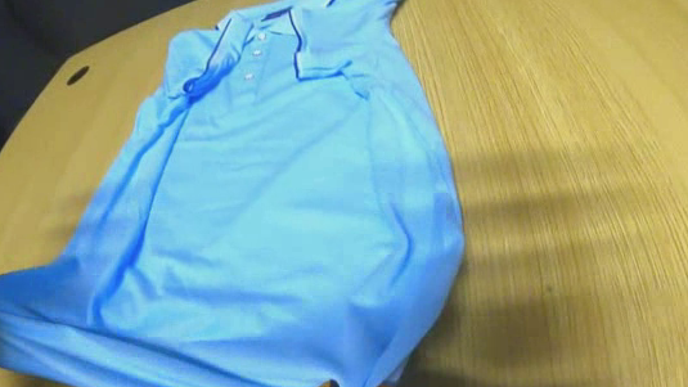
### If you measured straight from pixel column 93, row 23 to pixel column 647, row 40 with a ruler, what would you get in cm?
90cm

### What's farther from the viewpoint: pixel column 166, row 77 or pixel column 647, row 40?
Pixel column 166, row 77

### Out of pixel column 215, row 95 and pixel column 93, row 23, which one is the farther away?
Pixel column 93, row 23

### Depth of pixel column 251, row 386 from the viewer in cm?
19cm

### What's the camera depth reading for pixel column 279, row 75 in cm?
37cm

### Quick one: depth of pixel column 147, row 31 in cm?
62cm

### how far is it pixel column 251, row 386 to pixel column 279, row 75
[cm]
30cm

